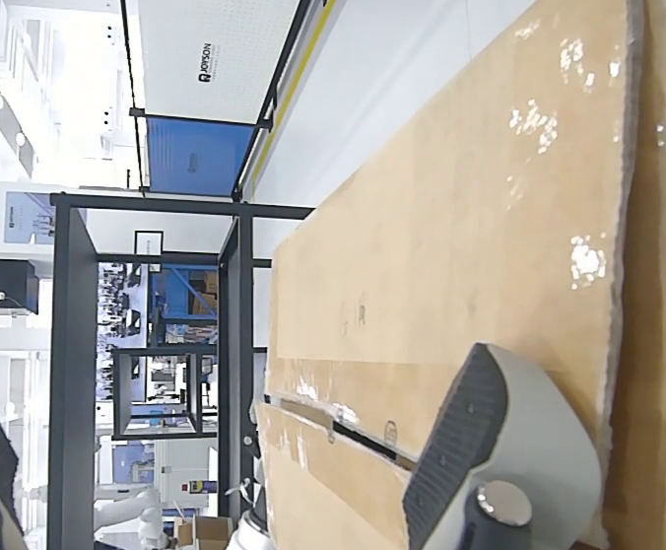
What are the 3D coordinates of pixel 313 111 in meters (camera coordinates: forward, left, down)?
(2.322, 0.092, -0.744)

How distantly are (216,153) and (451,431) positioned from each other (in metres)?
3.263

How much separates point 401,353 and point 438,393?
1.01 inches

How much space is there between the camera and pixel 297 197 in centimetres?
255.5

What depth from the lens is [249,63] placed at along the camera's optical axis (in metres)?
2.515

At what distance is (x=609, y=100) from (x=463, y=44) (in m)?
1.394

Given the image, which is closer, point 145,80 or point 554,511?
point 554,511

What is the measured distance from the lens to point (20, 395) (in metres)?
4.421

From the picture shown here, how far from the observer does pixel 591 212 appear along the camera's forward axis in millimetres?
100

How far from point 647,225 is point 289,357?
22.8cm

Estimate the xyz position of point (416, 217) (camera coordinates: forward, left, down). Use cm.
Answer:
(16.3, -2.7, -1.7)

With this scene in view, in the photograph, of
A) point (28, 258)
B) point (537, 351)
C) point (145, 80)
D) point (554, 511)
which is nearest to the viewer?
point (554, 511)

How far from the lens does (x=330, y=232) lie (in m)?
0.241

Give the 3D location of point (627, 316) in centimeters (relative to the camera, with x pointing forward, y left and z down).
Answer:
(9.4, -5.3, 0.8)

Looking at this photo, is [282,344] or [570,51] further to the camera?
[282,344]

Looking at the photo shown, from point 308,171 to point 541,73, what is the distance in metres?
2.319

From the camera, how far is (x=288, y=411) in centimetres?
28.6

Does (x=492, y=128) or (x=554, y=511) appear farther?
(x=492, y=128)

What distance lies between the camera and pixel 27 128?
4.887m

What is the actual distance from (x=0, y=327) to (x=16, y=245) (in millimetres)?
1383

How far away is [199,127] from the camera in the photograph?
9.644 feet

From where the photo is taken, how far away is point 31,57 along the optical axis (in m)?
4.963

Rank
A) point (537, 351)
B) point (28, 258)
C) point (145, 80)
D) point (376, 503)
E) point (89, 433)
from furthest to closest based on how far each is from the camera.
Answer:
point (28, 258) → point (145, 80) → point (89, 433) → point (376, 503) → point (537, 351)
